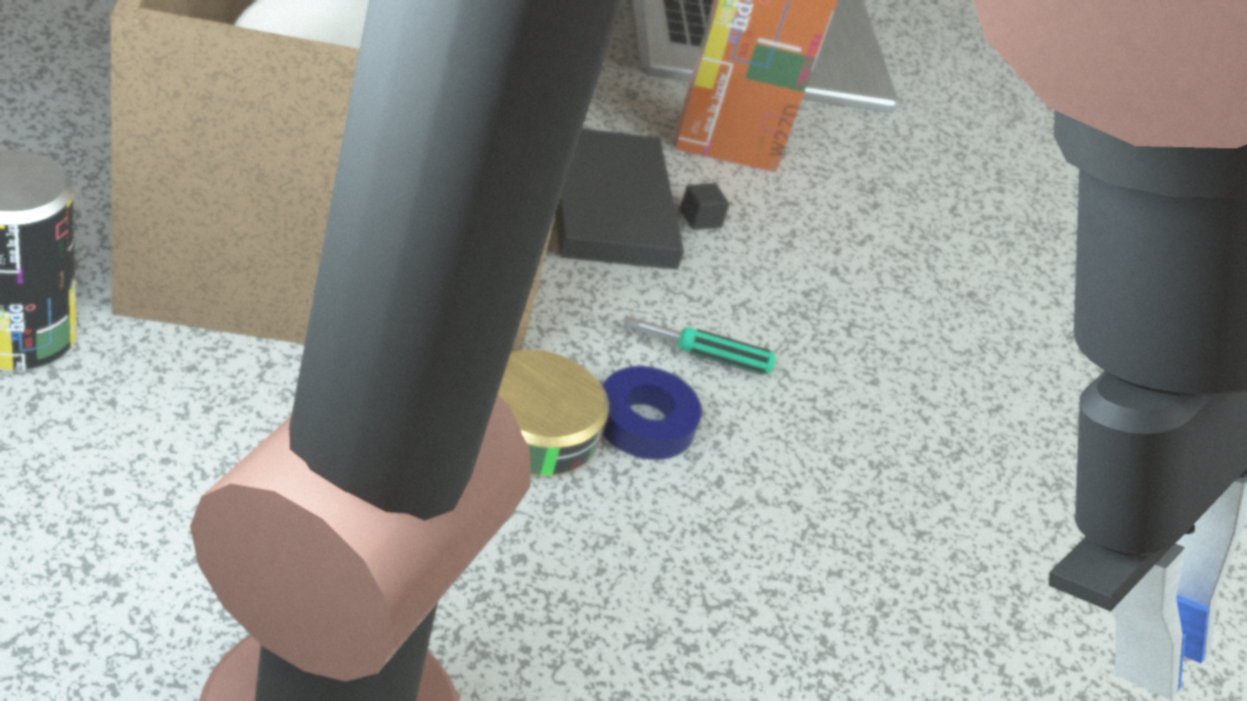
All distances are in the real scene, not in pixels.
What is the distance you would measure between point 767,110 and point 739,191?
0.067 meters

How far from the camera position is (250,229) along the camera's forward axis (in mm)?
926

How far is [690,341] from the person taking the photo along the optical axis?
1.056 meters

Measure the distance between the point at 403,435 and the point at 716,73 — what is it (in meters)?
0.697

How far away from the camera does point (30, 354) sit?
0.909 meters

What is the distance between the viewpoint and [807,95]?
4.420 feet

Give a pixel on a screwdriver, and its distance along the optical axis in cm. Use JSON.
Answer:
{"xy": [712, 347], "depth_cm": 105.5}

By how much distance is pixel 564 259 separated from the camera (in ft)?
3.653

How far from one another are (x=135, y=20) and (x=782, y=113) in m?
0.551

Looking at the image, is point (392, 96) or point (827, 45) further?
point (827, 45)

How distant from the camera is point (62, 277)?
0.891 metres

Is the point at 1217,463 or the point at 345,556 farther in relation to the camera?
the point at 345,556

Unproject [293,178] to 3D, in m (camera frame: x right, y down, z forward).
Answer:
(-0.194, -0.101, 0.901)

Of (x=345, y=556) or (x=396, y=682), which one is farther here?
(x=396, y=682)

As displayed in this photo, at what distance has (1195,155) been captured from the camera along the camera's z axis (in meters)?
0.371

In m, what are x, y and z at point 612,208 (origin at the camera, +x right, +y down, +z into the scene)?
(-0.008, -0.105, 1.137)

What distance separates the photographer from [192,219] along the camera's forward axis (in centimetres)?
92.1

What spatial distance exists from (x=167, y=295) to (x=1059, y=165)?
31.46 inches
